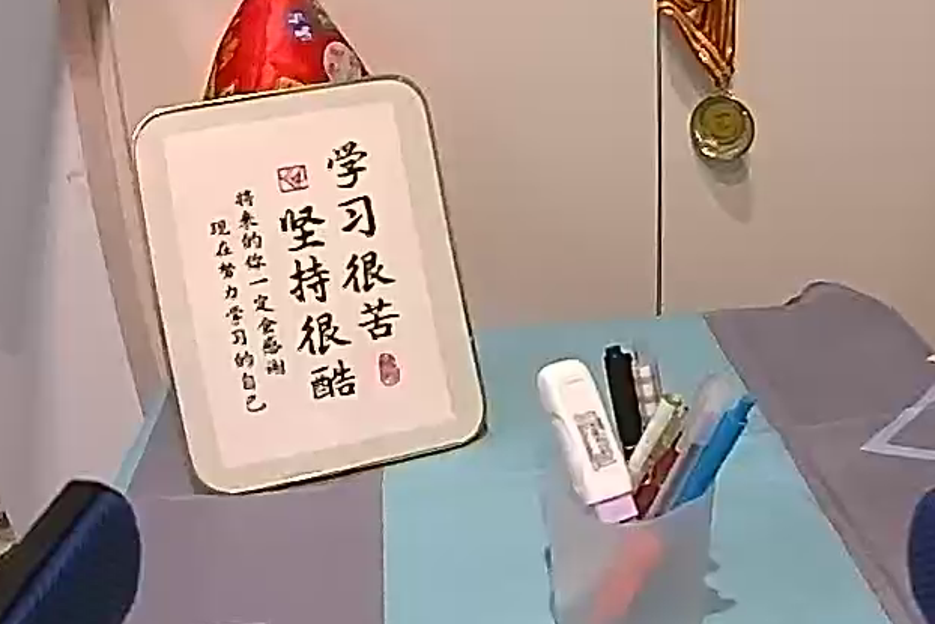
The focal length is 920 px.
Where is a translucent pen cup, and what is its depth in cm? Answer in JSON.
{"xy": [630, 591], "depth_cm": 38.4}
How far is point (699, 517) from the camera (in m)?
0.385
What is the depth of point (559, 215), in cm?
88.8
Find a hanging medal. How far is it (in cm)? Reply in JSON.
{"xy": [720, 125], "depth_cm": 84.8}
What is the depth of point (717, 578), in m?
0.454
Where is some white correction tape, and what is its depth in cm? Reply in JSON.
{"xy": [585, 441], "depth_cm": 40.7}
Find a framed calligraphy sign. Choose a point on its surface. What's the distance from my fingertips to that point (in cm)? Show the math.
Where the fingertips would meet: pixel (533, 465), depth ≈ 13.1 cm
Framed calligraphy sign: pixel (307, 283), depth ≈ 55.4 cm
Forward = object depth − fingertip depth = 55.4 − 13.1 = 42.3 cm
Right of the fingertips ≈ -14.0 cm
Down from the fingertips ≈ 0.1 cm
Distance = √(forward² + right² + down²) = √(42.3² + (-14.0)² + 0.1²) = 44.6 cm
